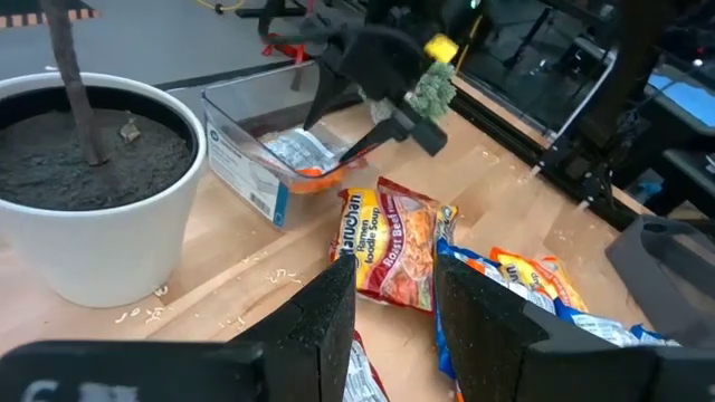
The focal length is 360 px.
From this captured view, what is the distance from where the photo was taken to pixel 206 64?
6.755 feet

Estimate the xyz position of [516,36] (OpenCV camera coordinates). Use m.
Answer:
(1.343, -1.454, 3.094)

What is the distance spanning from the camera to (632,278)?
54.1 centimetres

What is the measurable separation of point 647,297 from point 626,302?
2.7 cm

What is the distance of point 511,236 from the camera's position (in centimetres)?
53.9

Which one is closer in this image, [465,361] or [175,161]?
[465,361]

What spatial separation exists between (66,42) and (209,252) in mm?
215

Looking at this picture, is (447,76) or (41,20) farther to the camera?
(41,20)

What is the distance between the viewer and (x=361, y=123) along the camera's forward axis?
1.966 feet

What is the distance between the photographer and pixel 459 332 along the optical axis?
3.34 inches

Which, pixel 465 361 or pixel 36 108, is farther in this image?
pixel 36 108

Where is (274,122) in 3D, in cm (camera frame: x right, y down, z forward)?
(-11.6, -11.1, 48.5)

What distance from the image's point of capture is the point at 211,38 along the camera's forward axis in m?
2.274

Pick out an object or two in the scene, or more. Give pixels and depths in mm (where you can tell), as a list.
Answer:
- orange packet [307, 172]
- red packet [391, 239]: 376 mm

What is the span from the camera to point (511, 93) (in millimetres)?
3192

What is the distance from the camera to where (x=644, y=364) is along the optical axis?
36 mm

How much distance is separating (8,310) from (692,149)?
1261mm

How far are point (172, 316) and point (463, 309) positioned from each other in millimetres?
292
